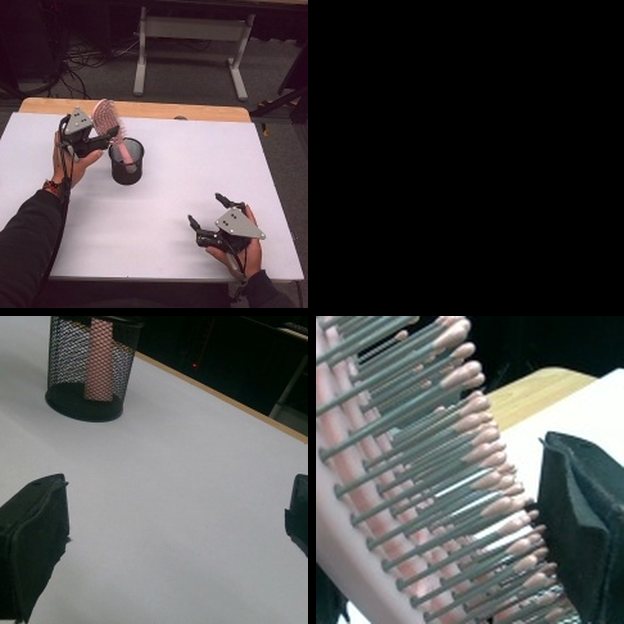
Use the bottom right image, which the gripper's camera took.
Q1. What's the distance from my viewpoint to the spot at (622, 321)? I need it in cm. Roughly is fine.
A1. 118 centimeters

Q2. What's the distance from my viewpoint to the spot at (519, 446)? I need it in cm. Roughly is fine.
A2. 42 centimeters

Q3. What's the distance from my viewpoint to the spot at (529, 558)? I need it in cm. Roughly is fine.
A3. 10 centimeters

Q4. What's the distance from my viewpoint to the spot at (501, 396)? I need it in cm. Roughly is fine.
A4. 56 centimeters

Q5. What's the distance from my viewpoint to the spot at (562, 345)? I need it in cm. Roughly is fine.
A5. 138 centimeters

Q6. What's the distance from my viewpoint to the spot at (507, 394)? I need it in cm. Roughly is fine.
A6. 57 centimeters

